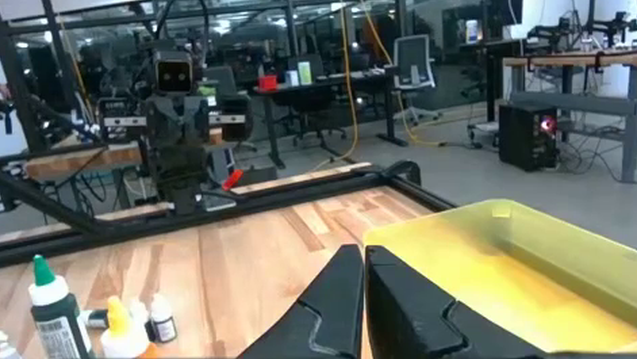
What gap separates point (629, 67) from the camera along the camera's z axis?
9.637 ft

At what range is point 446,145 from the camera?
4.715m

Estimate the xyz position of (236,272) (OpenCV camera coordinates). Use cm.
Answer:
(-10.6, 12.0, 56.4)

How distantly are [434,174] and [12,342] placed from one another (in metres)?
3.603

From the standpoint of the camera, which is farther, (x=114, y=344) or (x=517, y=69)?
(x=517, y=69)

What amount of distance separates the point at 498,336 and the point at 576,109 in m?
3.805

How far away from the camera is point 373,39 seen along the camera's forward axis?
5.064 m

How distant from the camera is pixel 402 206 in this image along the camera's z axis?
71.4cm

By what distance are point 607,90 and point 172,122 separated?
3725mm

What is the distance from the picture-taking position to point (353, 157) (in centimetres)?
470.8

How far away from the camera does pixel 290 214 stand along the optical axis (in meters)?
0.748

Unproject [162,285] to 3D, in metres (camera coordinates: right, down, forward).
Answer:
(-0.197, 0.134, 0.557)

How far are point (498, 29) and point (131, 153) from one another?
150.58 inches

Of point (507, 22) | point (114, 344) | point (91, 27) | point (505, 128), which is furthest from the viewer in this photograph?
point (91, 27)

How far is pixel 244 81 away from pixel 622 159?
353.5cm

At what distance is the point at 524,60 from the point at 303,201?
3497mm

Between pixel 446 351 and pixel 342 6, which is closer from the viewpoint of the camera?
pixel 446 351

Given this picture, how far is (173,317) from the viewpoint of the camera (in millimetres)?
478

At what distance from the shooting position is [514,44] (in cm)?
407.7

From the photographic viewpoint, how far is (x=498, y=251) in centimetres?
51.8

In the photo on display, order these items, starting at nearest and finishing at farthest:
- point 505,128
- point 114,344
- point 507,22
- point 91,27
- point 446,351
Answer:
point 446,351, point 114,344, point 505,128, point 507,22, point 91,27

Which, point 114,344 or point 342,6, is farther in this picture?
point 342,6

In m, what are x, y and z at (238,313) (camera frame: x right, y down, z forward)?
(-0.086, 0.144, 0.470)
